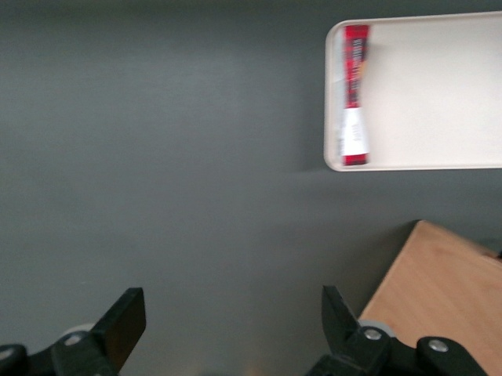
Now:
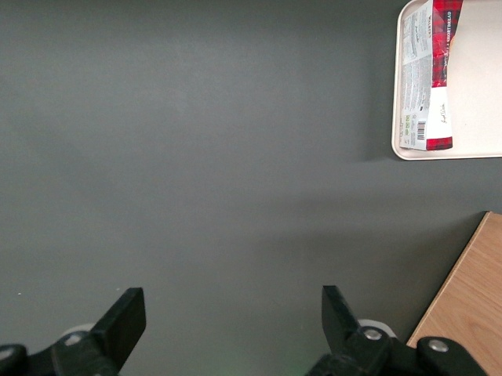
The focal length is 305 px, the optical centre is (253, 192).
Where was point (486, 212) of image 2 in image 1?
[418, 221]
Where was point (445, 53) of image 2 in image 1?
[352, 78]
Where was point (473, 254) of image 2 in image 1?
[403, 261]
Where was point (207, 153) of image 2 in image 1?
[157, 162]
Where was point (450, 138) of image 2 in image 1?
[365, 154]
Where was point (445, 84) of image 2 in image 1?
[356, 105]
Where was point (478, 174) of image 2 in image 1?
[410, 185]
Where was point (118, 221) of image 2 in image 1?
[79, 222]
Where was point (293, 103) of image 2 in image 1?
[233, 118]
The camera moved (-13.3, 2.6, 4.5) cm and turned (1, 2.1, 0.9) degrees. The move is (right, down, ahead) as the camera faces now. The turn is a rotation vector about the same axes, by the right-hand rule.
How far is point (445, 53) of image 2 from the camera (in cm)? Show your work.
Match in image 1: (352, 78)
Lens distortion: small
With the camera's turn undone = (352, 78) rotated by (-1, -2.1, -0.9) degrees = (337, 84)
Shift in x = 337 - 445 = -108 px
Pixels from centre = 337 - 253 = 84 px
Depth = (focal length * move right - pixels from centre * move ahead) / shift = (305 * (-13.3) - 84 * 4.5) / (-108) = (-4056.5 - 378) / (-108) = -4434.5 / (-108) = 41.1 cm
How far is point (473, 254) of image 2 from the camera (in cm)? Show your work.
Match in image 1: (403, 261)
Lens distortion: small
With the camera's turn undone = (403, 261) rotated by (-1, -2.1, -0.9) degrees = (391, 263)
Shift in x = 391 - 473 = -82 px
Pixels from centre = 391 - 253 = 138 px
Depth = (focal length * move right - pixels from centre * move ahead) / shift = (305 * (-13.3) - 138 * 4.5) / (-82) = (-4056.5 - 621) / (-82) = -4677.5 / (-82) = 57.0 cm
